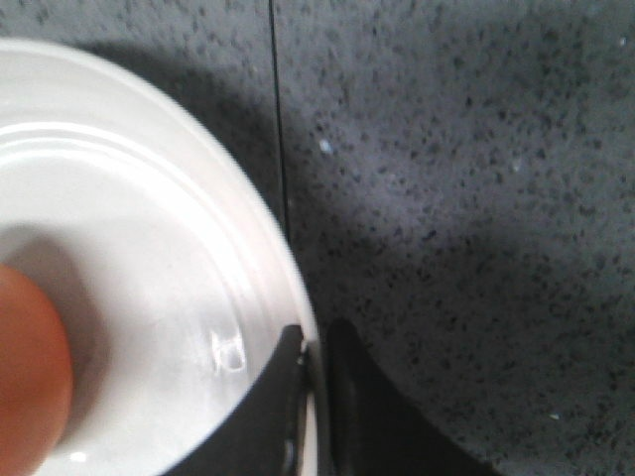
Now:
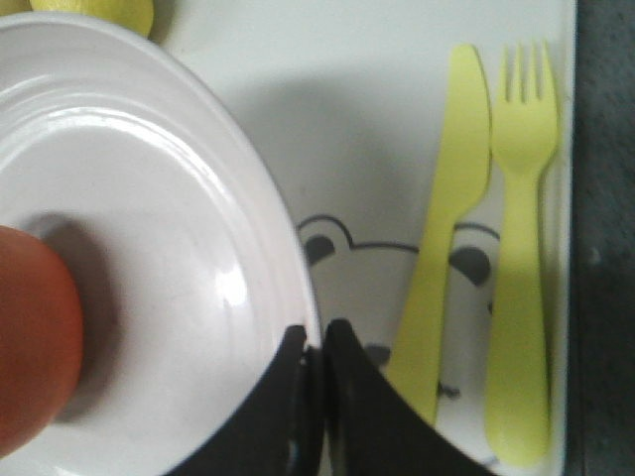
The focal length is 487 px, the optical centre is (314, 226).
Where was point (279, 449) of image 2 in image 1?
on the gripper
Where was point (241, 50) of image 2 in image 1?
out of view
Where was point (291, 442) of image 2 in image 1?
on the gripper
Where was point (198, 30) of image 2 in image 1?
out of view
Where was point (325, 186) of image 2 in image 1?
out of view
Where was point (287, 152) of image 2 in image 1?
out of view
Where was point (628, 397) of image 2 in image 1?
out of view
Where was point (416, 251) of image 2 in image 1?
out of view
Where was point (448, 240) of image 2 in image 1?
out of view
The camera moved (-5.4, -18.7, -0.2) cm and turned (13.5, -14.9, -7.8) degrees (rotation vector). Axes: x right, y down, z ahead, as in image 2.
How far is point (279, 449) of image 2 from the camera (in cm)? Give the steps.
Same point in image 1: it moves with the camera, so can't triangulate
Estimated depth ≈ 6.7 cm
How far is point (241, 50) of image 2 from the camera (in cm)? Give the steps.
Same point in image 1: out of view, so can't triangulate
Estimated depth ≈ 28.7 cm
